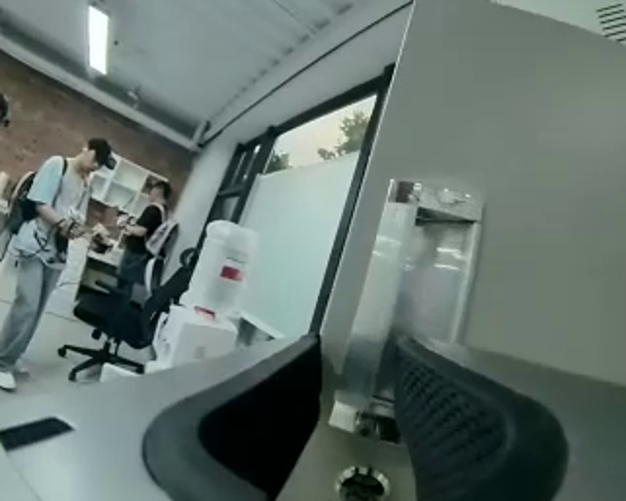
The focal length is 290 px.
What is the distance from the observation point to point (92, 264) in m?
3.548

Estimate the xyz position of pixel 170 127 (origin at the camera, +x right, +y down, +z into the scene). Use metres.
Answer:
(-2.236, -1.795, 4.104)

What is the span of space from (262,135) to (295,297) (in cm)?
235.2

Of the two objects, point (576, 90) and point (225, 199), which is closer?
point (576, 90)

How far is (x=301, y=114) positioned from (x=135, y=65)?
2.479 meters

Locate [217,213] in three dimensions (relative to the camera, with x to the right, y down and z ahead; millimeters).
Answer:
(-1287, -469, 3903)

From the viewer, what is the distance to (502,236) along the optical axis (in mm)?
111

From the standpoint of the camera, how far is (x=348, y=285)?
0.120 m

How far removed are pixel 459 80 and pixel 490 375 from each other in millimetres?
126

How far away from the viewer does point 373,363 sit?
0.121 m

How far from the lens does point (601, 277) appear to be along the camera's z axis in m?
0.100

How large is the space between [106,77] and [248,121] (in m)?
2.559

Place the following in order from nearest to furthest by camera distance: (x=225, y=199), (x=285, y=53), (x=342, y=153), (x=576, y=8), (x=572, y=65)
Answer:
(x=572, y=65)
(x=576, y=8)
(x=342, y=153)
(x=285, y=53)
(x=225, y=199)

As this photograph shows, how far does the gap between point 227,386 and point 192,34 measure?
3.331 m

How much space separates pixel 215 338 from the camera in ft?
4.876

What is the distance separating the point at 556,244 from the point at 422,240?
63 mm

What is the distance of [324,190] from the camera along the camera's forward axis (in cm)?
204.6

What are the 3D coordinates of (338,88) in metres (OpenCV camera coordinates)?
(0.188, -1.326, 2.182)

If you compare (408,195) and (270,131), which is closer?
(408,195)

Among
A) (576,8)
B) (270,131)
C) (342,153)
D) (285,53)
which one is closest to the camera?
(576,8)

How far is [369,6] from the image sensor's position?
1.475 metres

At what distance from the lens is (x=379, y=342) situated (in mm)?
120

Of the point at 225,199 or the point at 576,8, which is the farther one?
the point at 225,199
